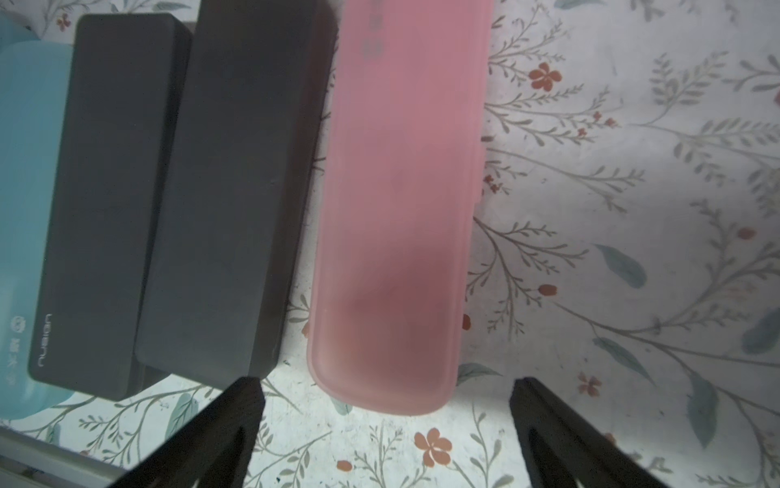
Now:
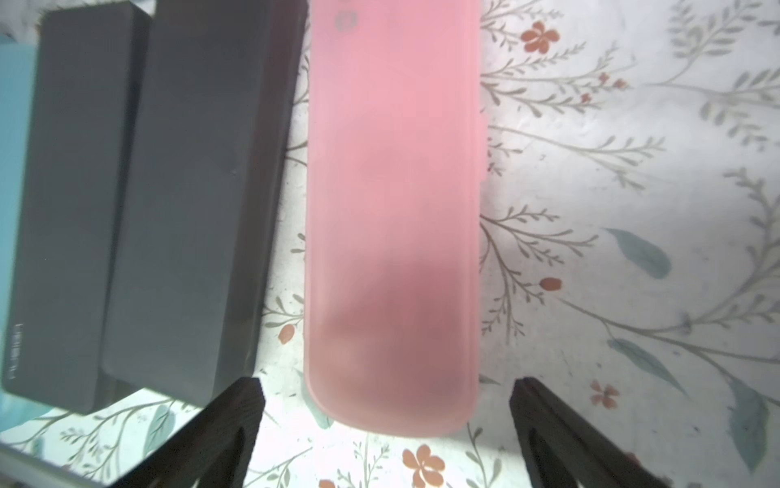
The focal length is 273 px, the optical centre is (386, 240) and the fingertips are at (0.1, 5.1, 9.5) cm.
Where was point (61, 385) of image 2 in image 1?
[93, 372]
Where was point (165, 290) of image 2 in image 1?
[201, 285]
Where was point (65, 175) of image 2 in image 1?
[100, 174]
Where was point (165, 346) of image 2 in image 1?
[200, 336]
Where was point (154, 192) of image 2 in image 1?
[192, 194]
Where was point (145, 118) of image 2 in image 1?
[185, 125]
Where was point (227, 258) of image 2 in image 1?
[263, 258]
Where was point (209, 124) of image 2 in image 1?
[248, 134]
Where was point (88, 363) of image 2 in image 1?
[123, 351]
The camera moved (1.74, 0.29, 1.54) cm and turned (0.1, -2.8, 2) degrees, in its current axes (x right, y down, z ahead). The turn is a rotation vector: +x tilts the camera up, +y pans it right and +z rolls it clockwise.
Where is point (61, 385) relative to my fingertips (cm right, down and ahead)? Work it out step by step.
Same point in image 1: (93, 372)
Lens distortion: small
With the camera's turn undone = (93, 372) rotated by (-0.1, 2.8, -2) degrees = (125, 376)
Disparity in x = 125 - 61 = 64 px
Pixels from centre = 125 - 386 = -261 px
Depth = (focal length * move right - pixels from centre * move ahead) / disparity = (273 * 1.74 - (-261) * 1.54) / 64 = (475.02 - (-401.94)) / 64 = 876.96 / 64 = 13.7 cm
Right of the camera ~ -16.3 cm
Down from the camera ~ 6.8 cm
From the fingertips = (right, down, depth) - fingertips = (-16.3, 6.8, 13.7) - (0.1, 5.1, 9.5) = (-16.4, 1.7, 4.2) cm
Is that point where the fingertips would close? no
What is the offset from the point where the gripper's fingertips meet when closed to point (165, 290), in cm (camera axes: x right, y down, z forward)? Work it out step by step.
Same point in image 1: (201, 285)
Lens distortion: small
With the camera's turn undone = (201, 285) rotated by (-0.1, 2.8, -2) degrees = (221, 290)
Disparity in x = 221 - 165 = 56 px
Pixels from centre = 221 - 386 = -165 px
Depth = (focal length * move right - pixels from centre * move ahead) / disparity = (273 * 1.74 - (-165) * 1.54) / 56 = (475.02 - (-254.1)) / 56 = 729.12 / 56 = 13.0 cm
Right of the camera ~ -10.5 cm
Down from the camera ~ 2.2 cm
From the fingertips = (right, down, depth) - fingertips = (-10.5, 2.2, 13.0) - (0.1, 5.1, 9.5) = (-10.6, -2.9, 3.5) cm
Is that point where the fingertips would close? no
